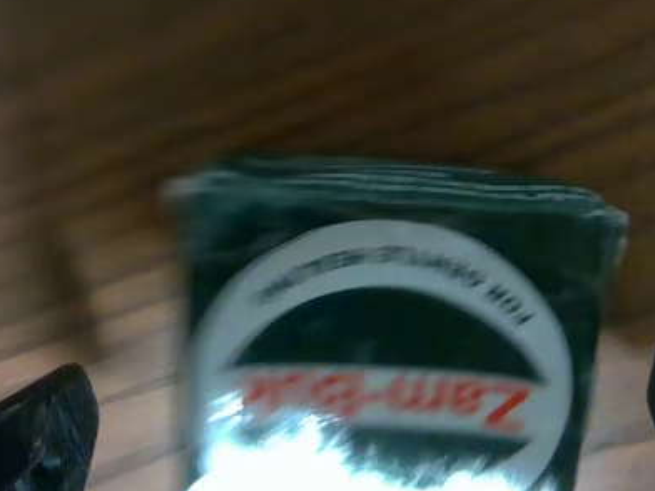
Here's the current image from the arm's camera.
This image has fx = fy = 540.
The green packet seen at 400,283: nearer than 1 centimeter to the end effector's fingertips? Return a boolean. False
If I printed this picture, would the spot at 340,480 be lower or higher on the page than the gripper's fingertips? Lower
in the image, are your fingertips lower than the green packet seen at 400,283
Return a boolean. True
